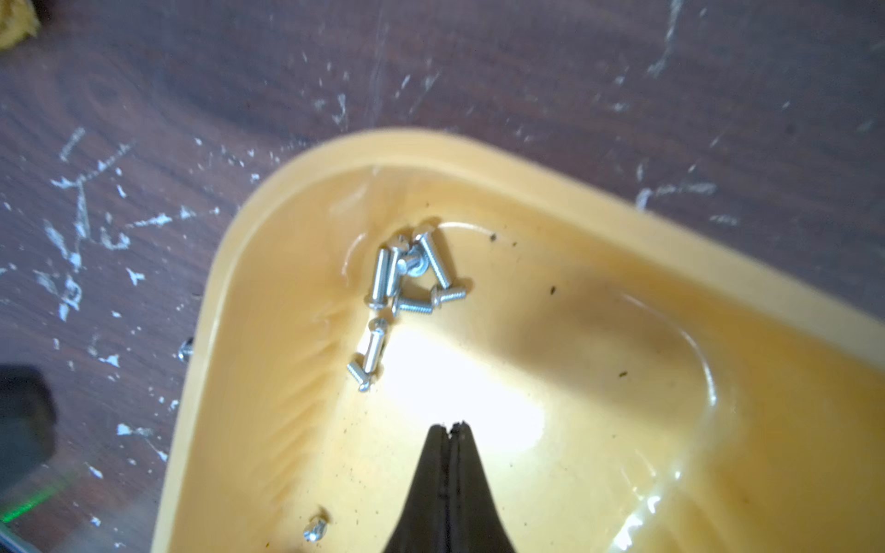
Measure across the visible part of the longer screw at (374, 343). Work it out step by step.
Physical size ≈ 2.6 cm
Opposite edges: (368, 375), (379, 317)
Apparent size = √((379 − 368)² + (375 − 317)²) = 59 px
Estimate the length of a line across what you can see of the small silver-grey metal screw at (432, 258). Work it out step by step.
Physical size ≈ 2.4 cm
Opposite edges: (421, 225), (441, 285)
Apparent size = √((441 − 421)² + (285 − 225)²) = 63 px
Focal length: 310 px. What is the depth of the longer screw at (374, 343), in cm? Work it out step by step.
Depth = focal length × physical size ÷ apparent size = 310 × 2.6 ÷ 59 = 13.7 cm
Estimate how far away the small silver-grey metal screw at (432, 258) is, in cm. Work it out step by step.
Depth = focal length × physical size ÷ apparent size = 310 × 2.4 ÷ 63 = 11.8 cm
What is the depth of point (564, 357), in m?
0.12
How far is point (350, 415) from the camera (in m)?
0.15
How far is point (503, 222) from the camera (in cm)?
11.6
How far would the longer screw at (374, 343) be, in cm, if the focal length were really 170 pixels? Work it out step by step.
Depth = focal length × physical size ÷ apparent size = 170 × 2.6 ÷ 59 = 7.5 cm
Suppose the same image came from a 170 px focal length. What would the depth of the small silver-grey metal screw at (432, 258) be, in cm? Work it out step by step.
Depth = focal length × physical size ÷ apparent size = 170 × 2.4 ÷ 63 = 6.5 cm
